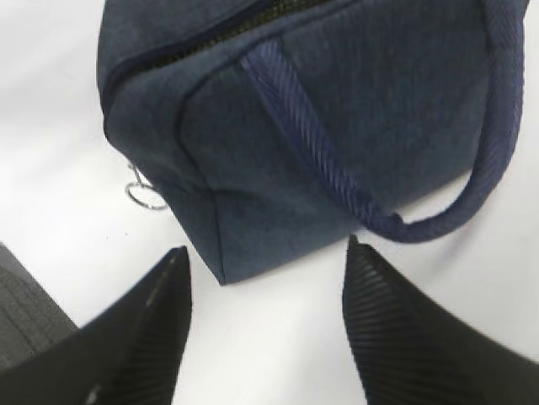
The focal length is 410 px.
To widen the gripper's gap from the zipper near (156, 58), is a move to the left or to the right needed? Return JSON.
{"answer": "right"}
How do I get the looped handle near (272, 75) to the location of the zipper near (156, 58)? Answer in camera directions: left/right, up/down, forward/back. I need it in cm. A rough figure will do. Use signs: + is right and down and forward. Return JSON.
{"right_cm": -5, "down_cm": -1, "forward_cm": 2}
